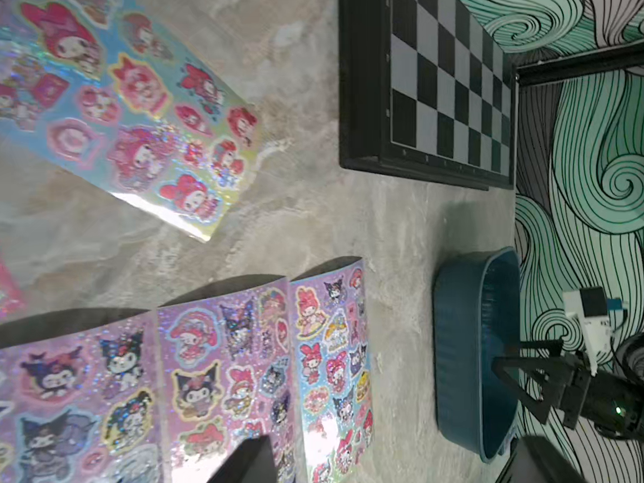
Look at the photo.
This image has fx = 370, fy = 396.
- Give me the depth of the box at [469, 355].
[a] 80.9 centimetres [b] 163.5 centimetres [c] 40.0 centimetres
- c
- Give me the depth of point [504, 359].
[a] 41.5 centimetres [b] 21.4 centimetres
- a
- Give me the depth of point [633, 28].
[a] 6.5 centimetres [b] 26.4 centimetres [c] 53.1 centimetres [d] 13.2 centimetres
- c
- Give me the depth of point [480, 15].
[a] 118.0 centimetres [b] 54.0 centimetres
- b
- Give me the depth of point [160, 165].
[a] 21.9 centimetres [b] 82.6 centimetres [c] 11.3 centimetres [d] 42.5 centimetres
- a
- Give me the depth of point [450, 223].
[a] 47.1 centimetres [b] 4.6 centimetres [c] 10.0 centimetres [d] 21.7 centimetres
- a
